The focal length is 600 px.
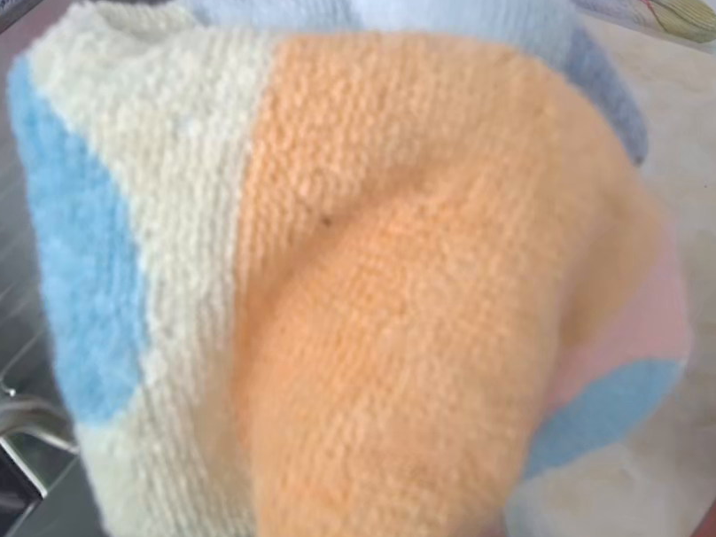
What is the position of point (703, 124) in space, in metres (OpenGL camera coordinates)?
(0.270, 0.107, -0.466)

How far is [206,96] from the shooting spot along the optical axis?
2.63 inches

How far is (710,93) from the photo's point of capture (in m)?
0.478

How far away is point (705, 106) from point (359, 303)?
1.654 ft

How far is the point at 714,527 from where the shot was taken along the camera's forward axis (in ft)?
1.058

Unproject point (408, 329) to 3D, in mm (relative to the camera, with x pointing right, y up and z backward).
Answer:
(6, -6, -69)

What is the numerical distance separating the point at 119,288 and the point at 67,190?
12 millimetres

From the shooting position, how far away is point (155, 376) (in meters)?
0.073

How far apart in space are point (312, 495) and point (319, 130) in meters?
0.039

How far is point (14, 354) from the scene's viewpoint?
134mm

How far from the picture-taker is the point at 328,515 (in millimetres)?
69

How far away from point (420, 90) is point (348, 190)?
0.013 m

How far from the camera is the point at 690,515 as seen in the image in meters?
0.348

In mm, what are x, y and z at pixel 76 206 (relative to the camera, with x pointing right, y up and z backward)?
(-33, 7, -68)

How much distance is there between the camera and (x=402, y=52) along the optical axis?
0.223 feet

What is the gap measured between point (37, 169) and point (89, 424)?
31 millimetres

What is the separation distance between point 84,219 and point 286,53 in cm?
3.0

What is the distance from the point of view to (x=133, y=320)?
0.071 metres
